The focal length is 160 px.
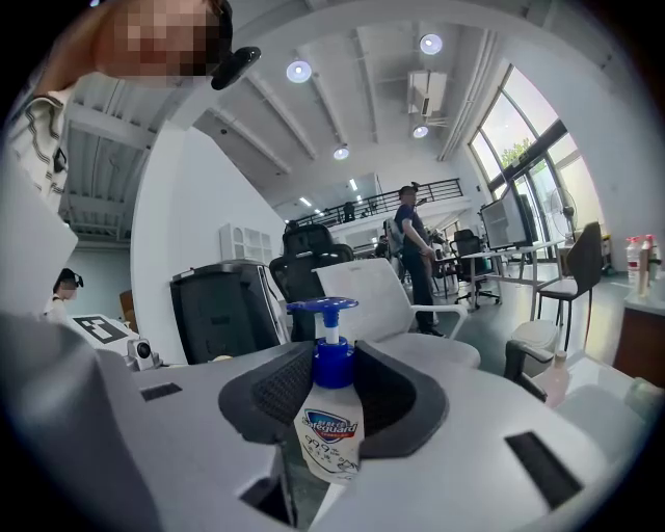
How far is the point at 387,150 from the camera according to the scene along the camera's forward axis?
205.49 inches

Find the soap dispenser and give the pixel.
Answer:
(330,422)

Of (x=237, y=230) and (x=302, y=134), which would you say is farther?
(x=302, y=134)

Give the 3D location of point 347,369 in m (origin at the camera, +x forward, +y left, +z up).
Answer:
(0.097, -0.010, -0.072)

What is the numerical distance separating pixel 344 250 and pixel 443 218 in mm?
6690

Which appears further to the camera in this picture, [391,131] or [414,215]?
[391,131]

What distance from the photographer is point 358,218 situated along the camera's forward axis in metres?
5.823

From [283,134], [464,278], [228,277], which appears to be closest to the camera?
[228,277]

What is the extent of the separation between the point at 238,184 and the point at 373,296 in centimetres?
321.3

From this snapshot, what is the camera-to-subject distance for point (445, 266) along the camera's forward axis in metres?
2.763

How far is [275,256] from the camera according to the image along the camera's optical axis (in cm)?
312.5

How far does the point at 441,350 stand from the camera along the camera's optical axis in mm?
527

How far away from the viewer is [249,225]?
273.3 cm

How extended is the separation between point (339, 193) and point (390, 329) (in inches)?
242.74

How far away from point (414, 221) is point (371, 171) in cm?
523.3

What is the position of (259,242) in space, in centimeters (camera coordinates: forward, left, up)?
(265.9, 133.0, 40.4)

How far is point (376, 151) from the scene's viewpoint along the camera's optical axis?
5299 mm

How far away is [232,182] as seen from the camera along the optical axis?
7.971 ft
